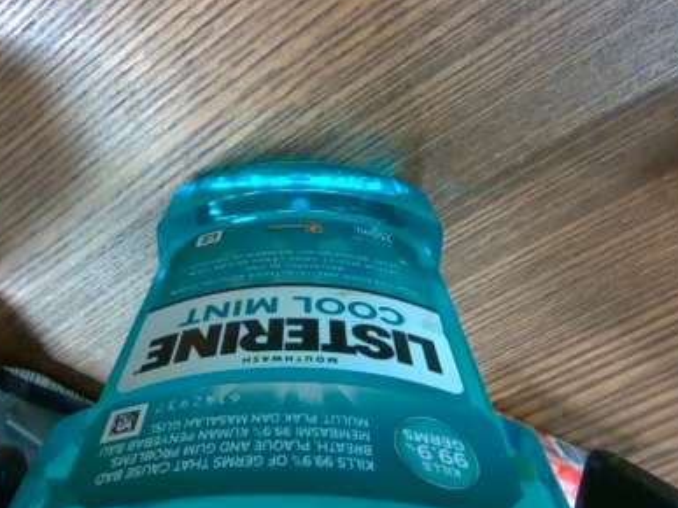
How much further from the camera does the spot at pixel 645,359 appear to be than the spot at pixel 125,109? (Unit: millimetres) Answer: Roughly 51 millimetres farther from the camera.
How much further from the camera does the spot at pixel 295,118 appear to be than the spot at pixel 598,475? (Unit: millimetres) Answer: Roughly 76 millimetres farther from the camera.
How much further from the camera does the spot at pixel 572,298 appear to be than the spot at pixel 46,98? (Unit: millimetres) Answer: Roughly 40 millimetres farther from the camera.
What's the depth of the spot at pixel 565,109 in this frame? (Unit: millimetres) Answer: About 170 millimetres.
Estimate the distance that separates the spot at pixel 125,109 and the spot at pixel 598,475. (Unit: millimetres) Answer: Just about 148 millimetres.
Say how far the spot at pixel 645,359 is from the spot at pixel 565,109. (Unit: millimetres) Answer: Straight line: 104 millimetres.
